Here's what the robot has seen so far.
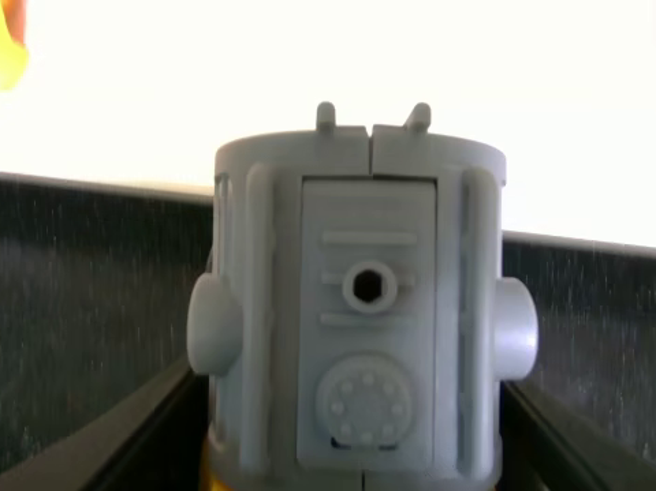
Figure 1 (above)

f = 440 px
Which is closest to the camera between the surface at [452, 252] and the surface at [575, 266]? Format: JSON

{"estimate": "surface at [452, 252]"}

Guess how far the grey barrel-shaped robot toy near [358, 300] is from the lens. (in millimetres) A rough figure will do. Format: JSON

{"estimate_mm": 61}

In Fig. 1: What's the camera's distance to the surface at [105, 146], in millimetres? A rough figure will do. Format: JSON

{"estimate_mm": 182}

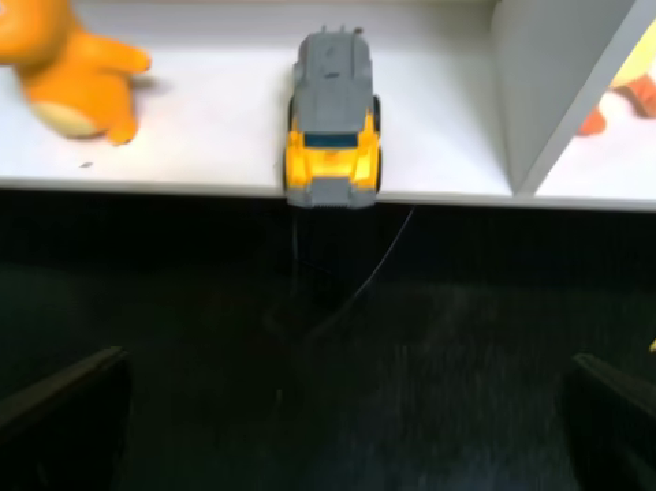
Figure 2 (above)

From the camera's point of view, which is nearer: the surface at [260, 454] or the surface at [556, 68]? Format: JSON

{"estimate": "surface at [556, 68]"}

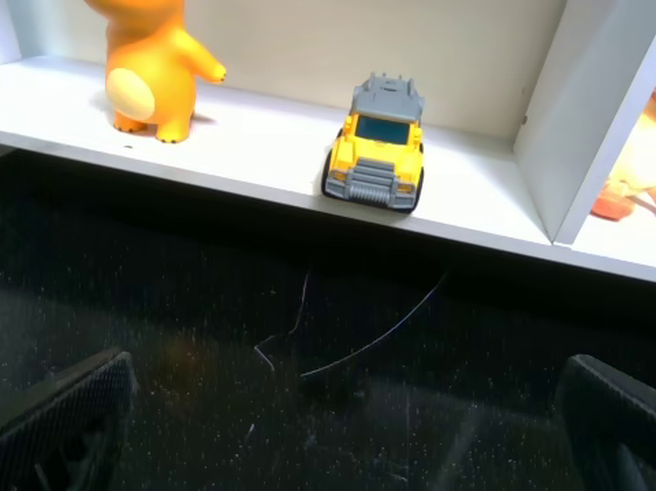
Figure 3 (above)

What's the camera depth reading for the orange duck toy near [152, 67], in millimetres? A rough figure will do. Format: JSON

{"estimate_mm": 305}

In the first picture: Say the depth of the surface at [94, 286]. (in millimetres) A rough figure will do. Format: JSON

{"estimate_mm": 262}

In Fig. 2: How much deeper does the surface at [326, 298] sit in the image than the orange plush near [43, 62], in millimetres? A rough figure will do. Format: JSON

{"estimate_mm": 112}

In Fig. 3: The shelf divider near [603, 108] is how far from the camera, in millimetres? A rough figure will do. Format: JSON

{"estimate_mm": 259}

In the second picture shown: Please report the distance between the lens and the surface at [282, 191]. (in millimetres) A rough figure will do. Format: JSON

{"estimate_mm": 308}

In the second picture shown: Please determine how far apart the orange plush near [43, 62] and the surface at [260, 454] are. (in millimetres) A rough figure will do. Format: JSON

{"estimate_mm": 290}

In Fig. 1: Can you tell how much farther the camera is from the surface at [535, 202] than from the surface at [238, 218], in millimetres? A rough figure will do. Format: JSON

{"estimate_mm": 96}

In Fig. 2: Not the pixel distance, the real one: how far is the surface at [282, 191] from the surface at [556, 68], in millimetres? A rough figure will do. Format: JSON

{"estimate_mm": 180}

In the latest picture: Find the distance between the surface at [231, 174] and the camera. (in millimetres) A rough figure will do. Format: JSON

{"estimate_mm": 314}

